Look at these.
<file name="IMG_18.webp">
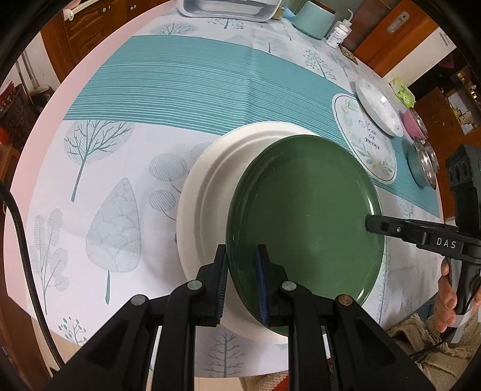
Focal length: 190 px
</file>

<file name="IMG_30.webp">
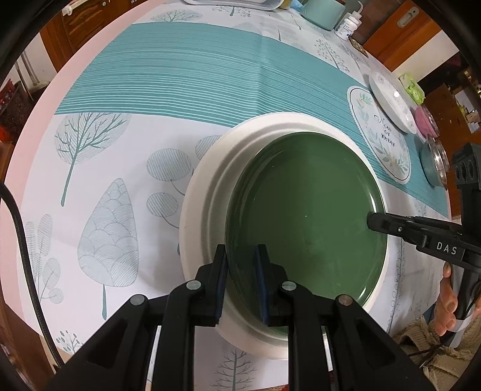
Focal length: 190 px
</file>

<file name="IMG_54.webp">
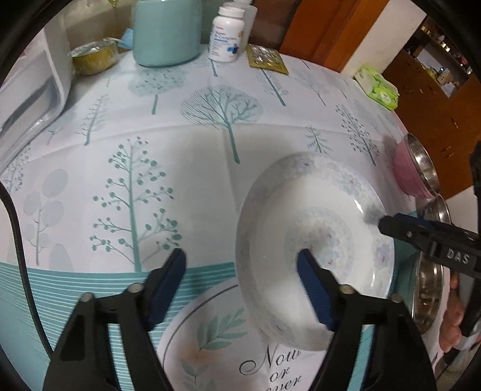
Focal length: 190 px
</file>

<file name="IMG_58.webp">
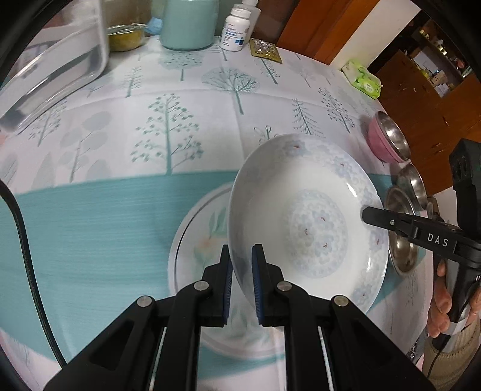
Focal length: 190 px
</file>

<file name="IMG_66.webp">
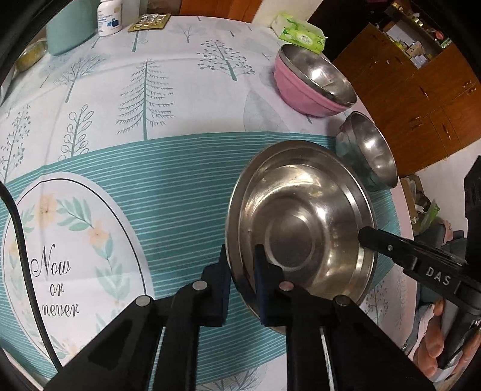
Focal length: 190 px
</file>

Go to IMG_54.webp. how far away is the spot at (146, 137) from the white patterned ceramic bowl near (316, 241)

7.7 inches

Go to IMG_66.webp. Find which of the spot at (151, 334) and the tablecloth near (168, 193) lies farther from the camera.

the tablecloth near (168, 193)

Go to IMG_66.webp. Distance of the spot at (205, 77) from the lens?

7.5 inches

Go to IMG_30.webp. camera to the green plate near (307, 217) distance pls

5.6 inches

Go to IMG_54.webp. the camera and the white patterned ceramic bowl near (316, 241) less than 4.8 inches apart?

no

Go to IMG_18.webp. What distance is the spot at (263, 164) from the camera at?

5.3 inches

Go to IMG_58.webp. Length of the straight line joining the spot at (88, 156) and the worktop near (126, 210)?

3.6 inches

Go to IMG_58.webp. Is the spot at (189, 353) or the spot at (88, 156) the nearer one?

the spot at (189, 353)

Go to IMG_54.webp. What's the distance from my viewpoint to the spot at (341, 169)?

6.7 inches

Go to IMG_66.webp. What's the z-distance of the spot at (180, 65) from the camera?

7.3 inches

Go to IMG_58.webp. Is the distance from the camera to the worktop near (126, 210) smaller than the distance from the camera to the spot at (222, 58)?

yes

